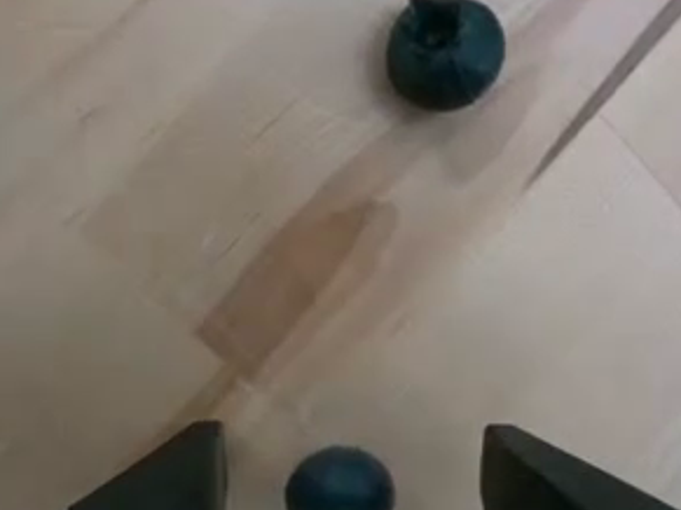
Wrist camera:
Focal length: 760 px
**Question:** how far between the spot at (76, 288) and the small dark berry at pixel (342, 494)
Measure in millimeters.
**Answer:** 47

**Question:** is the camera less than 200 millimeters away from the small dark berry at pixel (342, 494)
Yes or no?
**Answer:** yes

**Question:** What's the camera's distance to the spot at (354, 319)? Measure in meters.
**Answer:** 0.110

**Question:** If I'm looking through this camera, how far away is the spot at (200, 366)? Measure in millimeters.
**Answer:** 105

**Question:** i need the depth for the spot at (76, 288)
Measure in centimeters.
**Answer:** 10.1

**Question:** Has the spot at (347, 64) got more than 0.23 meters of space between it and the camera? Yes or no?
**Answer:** no

